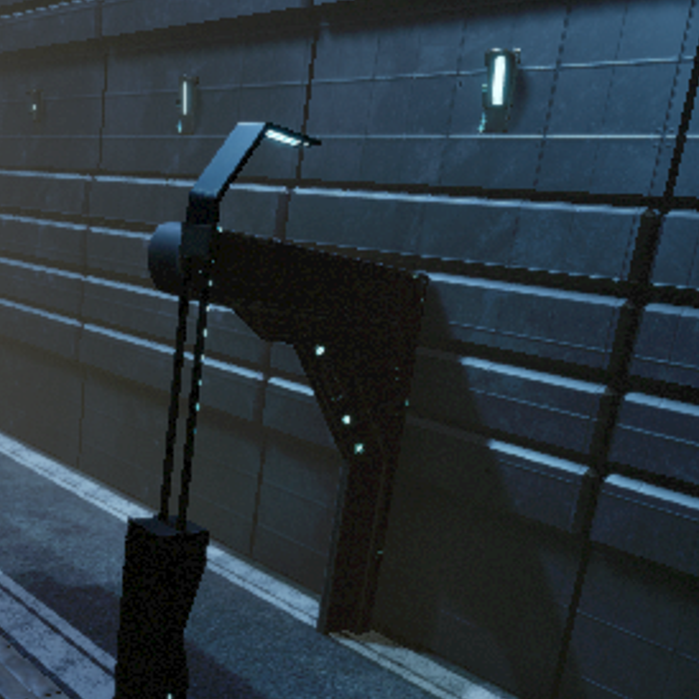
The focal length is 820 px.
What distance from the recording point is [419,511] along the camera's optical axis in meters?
10.9

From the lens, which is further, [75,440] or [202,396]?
[75,440]

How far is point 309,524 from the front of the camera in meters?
12.4

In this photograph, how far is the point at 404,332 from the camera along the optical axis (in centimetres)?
1056

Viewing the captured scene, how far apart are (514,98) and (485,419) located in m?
3.81

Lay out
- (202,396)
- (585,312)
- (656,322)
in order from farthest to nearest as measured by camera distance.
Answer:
(202,396) > (585,312) > (656,322)

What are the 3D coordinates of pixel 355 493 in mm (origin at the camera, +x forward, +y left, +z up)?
(10744, -107, -1966)

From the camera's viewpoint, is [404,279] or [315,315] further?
[404,279]

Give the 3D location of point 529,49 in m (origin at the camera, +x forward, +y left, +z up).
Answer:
(10.28, -2.15, 3.37)

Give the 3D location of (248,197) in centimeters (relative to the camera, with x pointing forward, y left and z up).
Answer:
(1362, 150, 220)

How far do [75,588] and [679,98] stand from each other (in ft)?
31.6

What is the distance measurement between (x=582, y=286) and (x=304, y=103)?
5.67 meters

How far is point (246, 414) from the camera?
13.4 meters

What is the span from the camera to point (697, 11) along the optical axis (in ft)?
29.0

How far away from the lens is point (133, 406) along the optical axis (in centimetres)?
1624

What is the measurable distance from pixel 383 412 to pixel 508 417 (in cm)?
169

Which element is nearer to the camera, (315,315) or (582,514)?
(582,514)

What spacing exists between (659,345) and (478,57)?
4.47 metres

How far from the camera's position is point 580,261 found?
9249 millimetres

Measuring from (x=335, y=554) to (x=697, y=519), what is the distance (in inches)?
187

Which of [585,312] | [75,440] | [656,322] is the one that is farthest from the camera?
[75,440]

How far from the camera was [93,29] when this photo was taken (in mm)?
17299

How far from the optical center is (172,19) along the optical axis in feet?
50.4
